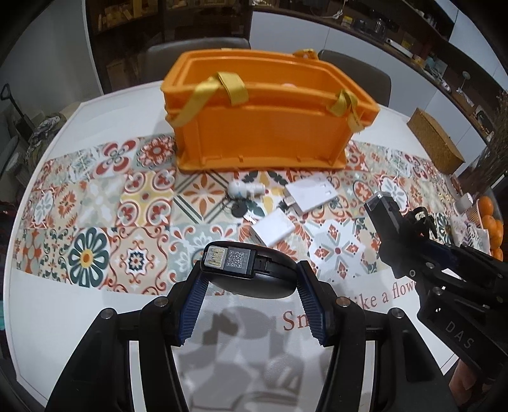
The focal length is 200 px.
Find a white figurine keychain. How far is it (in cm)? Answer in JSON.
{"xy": [246, 190], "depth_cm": 26.0}
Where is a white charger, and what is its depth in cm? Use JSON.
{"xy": [273, 227], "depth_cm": 23.7}
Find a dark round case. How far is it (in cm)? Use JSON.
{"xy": [251, 274], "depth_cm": 9.4}
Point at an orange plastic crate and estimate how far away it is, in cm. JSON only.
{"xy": [264, 127], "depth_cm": 23.6}
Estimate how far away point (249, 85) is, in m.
0.173
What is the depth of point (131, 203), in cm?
25.5
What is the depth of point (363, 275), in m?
0.240
